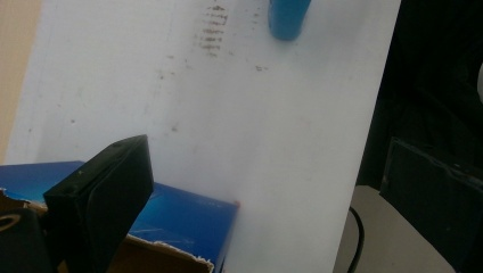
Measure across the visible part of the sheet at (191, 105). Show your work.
Physical size: about 49.5 cm
Opposite edges: (28, 65), (362, 148)
Apparent size = sqrt((362 - 28)^2 + (148 - 65)^2) = 344 px
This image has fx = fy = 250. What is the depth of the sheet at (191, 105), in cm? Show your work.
Distance = focal length * physical size / apparent size = 250 * 49.5 / 344 = 36.0 cm
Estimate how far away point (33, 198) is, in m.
0.20
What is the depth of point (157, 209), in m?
0.25
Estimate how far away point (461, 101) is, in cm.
39.5
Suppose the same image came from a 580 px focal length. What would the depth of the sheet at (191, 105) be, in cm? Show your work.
Distance = focal length * physical size / apparent size = 580 * 49.5 / 344 = 83.5 cm
